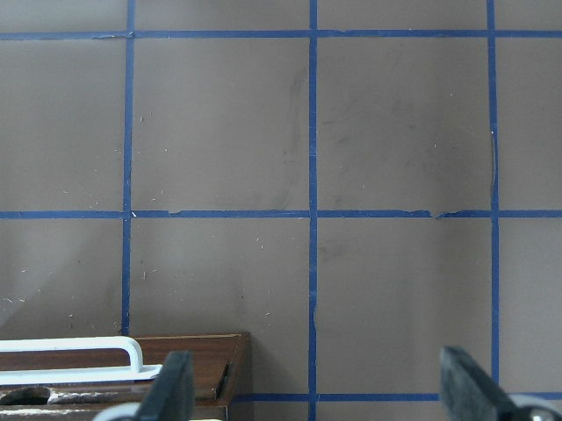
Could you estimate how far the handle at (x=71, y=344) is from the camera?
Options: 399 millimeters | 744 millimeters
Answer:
399 millimeters
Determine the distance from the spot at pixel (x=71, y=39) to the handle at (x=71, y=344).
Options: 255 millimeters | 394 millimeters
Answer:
394 millimeters
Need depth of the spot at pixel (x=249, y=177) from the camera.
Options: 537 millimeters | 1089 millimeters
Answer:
537 millimeters
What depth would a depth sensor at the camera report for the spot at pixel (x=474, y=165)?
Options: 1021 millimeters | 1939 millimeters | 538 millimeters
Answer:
538 millimeters
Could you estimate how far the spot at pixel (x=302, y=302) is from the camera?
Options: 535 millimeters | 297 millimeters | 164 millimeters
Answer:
535 millimeters
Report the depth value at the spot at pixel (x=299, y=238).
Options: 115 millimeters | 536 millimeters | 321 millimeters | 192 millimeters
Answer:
536 millimeters
